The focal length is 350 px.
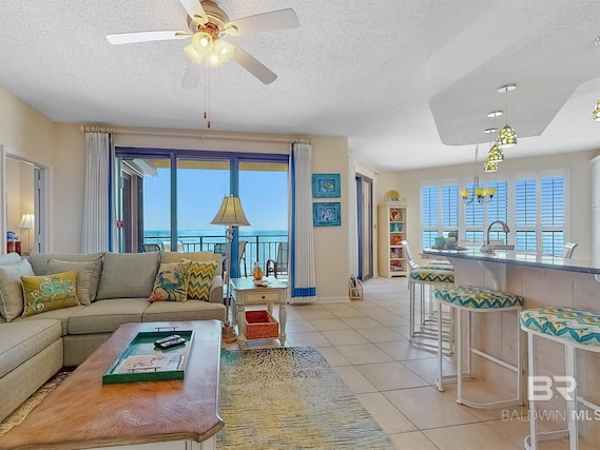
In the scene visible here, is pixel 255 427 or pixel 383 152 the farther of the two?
pixel 383 152

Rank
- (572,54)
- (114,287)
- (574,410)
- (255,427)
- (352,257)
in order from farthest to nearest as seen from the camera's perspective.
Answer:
(352,257) → (114,287) → (572,54) → (255,427) → (574,410)

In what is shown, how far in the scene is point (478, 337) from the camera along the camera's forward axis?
276cm

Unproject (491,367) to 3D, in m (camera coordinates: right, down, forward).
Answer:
(1.43, 1.06, 2.60)

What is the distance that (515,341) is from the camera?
2.42 meters

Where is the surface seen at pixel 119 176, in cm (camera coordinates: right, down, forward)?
(-263, -71, 512)

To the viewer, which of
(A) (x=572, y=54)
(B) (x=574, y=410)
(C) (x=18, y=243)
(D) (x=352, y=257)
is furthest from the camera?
(D) (x=352, y=257)

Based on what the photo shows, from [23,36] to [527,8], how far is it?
3507 mm

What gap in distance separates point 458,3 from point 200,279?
9.88 feet

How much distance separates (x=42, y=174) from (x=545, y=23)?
548 centimetres

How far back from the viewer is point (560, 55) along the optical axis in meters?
2.50

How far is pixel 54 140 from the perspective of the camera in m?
4.72

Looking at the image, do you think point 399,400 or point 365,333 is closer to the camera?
point 399,400

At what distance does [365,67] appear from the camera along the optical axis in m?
3.16

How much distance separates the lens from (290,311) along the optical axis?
4.92m

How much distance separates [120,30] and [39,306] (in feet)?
7.40

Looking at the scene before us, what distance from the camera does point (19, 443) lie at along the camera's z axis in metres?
1.15

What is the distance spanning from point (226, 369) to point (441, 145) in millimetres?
5182

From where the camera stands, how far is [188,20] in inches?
86.5

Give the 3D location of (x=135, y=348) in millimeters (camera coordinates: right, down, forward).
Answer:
(-947, 710, 2023)

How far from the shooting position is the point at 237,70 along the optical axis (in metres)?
3.20

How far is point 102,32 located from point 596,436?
13.2 ft

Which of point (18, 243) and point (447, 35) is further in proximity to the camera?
point (18, 243)
